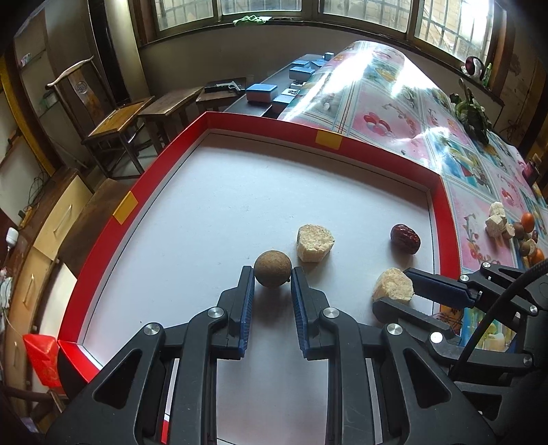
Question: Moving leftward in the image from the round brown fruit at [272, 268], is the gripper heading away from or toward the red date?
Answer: away from

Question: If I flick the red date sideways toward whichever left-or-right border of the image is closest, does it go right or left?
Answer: right

